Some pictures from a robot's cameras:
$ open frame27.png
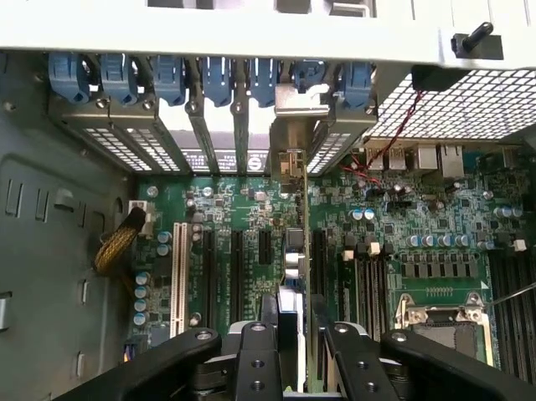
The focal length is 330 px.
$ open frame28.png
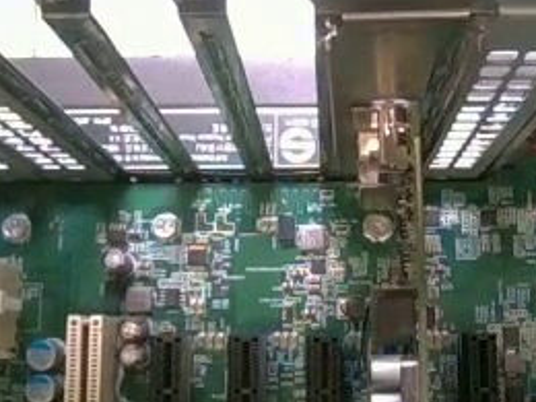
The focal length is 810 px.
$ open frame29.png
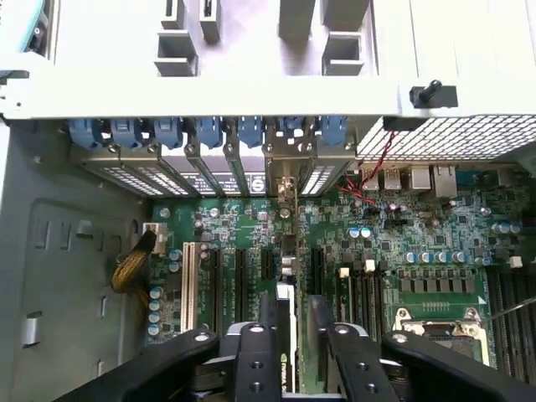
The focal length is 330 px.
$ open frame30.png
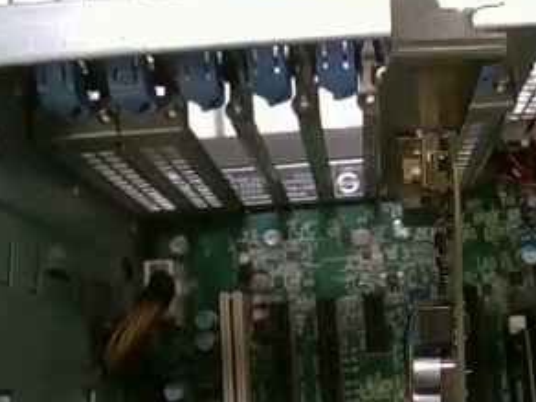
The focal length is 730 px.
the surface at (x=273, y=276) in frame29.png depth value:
10.5 inches
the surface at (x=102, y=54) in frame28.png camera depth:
5.6 inches
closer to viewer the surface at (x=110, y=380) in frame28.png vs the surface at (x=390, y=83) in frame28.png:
the surface at (x=390, y=83) in frame28.png
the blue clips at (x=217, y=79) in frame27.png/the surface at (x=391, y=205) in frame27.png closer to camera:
the blue clips at (x=217, y=79) in frame27.png
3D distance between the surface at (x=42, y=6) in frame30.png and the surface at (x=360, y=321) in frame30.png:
7.3 inches
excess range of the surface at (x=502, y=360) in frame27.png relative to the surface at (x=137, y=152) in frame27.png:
2.0 inches
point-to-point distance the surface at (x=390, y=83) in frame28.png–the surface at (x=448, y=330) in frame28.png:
3.5 inches
